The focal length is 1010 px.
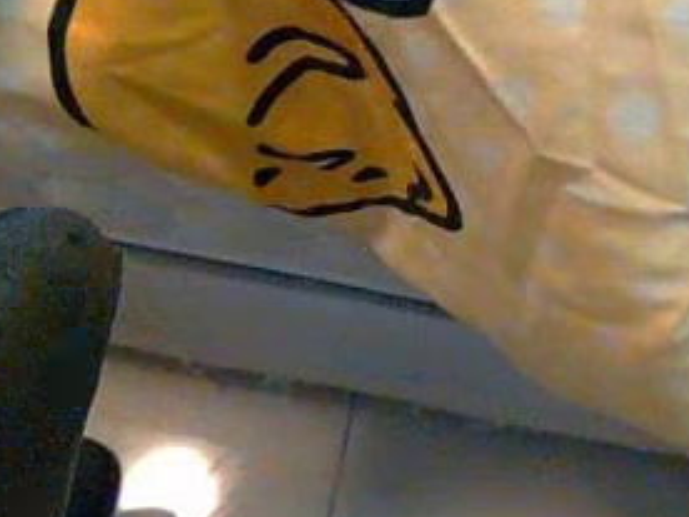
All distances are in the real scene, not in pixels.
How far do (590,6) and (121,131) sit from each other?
14.7 centimetres

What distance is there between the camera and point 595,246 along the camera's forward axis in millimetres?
254

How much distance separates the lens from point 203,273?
552mm

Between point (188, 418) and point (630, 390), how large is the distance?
1.670ft

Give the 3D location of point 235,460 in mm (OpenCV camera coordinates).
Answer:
(-77, 144, 749)

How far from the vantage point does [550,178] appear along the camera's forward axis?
0.812 ft

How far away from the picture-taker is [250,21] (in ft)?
0.863

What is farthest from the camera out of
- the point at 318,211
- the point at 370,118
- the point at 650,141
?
the point at 318,211

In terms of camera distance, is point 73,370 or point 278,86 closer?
point 73,370

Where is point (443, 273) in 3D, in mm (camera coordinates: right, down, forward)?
(31, 5, 322)

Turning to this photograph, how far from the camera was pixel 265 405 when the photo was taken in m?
0.759

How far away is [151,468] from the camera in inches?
29.72

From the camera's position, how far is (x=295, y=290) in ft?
1.804

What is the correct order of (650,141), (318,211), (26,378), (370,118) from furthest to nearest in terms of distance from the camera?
(318,211), (370,118), (650,141), (26,378)

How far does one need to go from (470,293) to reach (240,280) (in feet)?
0.833

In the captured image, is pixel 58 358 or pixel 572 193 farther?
pixel 572 193

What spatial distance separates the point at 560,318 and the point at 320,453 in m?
0.477

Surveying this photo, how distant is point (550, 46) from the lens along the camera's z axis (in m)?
0.219

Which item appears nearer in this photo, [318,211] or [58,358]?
[58,358]

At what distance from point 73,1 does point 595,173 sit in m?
0.141

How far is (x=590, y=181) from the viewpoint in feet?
0.783

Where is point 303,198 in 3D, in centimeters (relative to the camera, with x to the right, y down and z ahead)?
(-1.3, -1.9, 32.4)

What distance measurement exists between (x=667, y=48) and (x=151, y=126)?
15.1 centimetres
